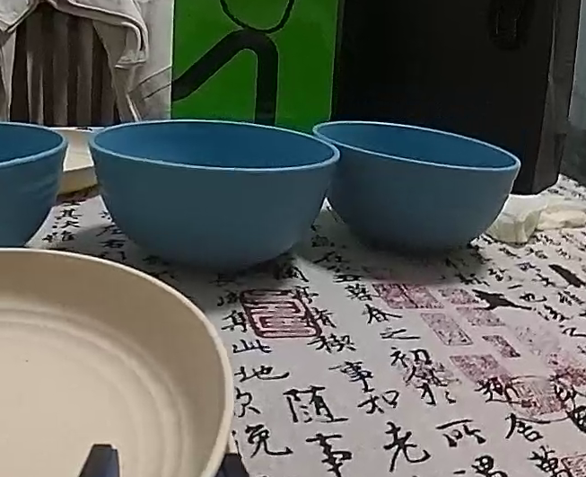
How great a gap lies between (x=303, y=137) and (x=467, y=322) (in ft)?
0.543

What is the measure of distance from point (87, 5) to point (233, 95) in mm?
768

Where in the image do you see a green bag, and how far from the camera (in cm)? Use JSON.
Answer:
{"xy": [257, 15], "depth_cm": 68.1}

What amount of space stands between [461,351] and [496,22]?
0.457m

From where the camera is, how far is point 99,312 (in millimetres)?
213

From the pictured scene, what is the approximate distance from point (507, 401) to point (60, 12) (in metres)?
1.313

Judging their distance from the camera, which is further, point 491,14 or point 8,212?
point 491,14

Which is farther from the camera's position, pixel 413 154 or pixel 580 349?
pixel 413 154

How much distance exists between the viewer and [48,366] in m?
0.200

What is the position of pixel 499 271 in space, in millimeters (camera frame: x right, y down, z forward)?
(146, 21, 455)

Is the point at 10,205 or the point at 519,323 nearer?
the point at 10,205

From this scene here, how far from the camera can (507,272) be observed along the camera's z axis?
0.457 meters

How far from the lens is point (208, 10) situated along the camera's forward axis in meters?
0.682

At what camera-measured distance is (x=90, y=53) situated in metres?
1.361

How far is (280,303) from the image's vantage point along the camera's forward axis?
0.367 m

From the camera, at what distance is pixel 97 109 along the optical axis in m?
1.396

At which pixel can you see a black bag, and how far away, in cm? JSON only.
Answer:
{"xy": [453, 28], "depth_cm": 69.8}

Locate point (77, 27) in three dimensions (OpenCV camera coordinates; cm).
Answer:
(-44.8, -46.7, 134.3)

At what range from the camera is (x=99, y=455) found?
11.9 centimetres
